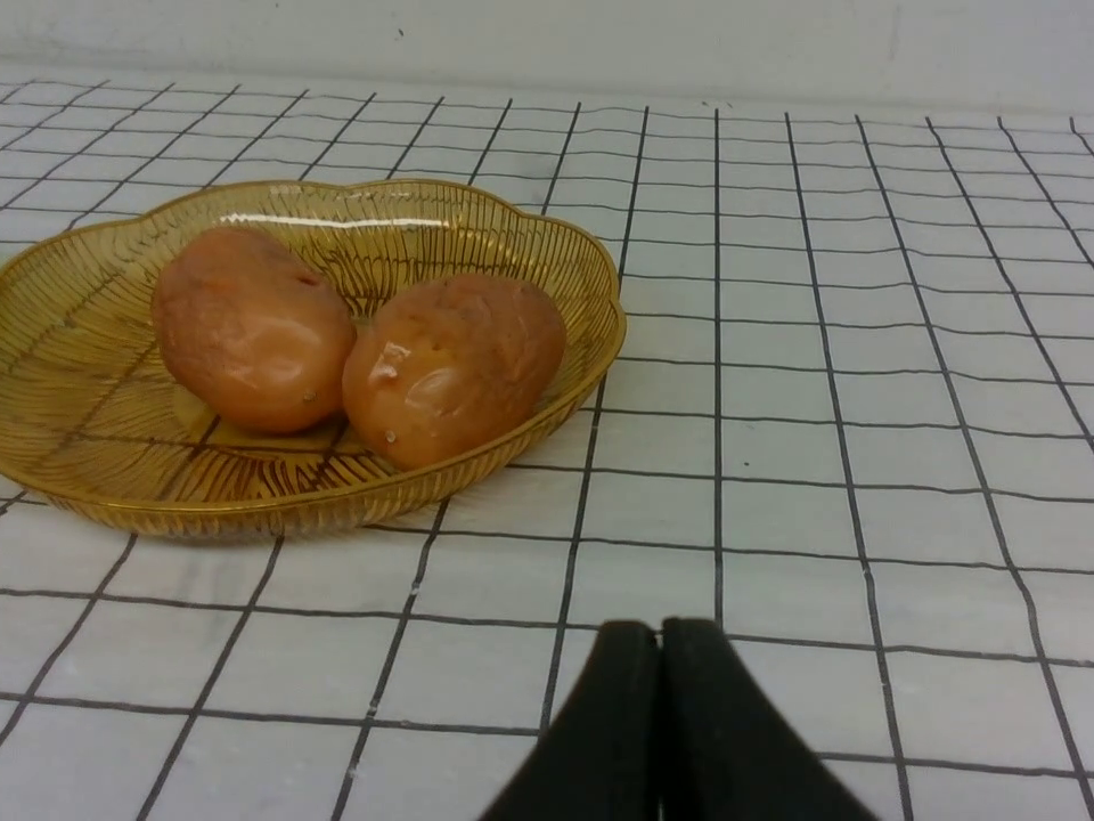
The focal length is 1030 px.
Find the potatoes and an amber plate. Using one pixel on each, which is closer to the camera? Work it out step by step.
Potatoes: at (252, 327), depth ≈ 36.0 cm
Amber plate: at (46, 341), depth ≈ 41.8 cm
Depths: 36.0 < 41.8
Answer: potatoes
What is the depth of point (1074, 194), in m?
0.61
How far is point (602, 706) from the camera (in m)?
0.09
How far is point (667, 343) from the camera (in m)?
0.46
